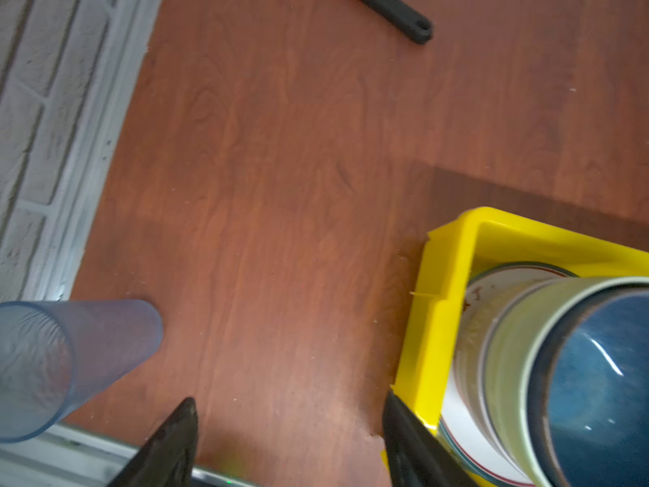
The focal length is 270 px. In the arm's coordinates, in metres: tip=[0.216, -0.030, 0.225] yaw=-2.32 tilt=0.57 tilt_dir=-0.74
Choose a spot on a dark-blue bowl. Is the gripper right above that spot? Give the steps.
Dark-blue bowl: pixel (608, 382)
Going straight down, the gripper lands at: (289, 322)
Offset right in the picture ≈ 0.258 m
Offset up in the picture ≈ -0.033 m
Picture right, in the arm's axes = (cos(yaw), sin(yaw)) = (cos(-2.32), sin(-2.32)) = (-0.681, -0.732)
Picture up, in the arm's axes = (-sin(yaw), cos(yaw)) = (0.732, -0.681)
Move = offset right × picture right + offset up × picture up = 0.258 × (-0.681, -0.732) + (-0.033) × (0.732, -0.681) = (-0.200, -0.166) m
Target = tip + move = (0.216, -0.030) + (-0.200, -0.166) = (0.016, -0.196) m
Distance to move = √((-0.200)² + (-0.166)²) = 0.260 m
Lined up (within 0.02 m)? 0.260 ≥ 0.02, so no
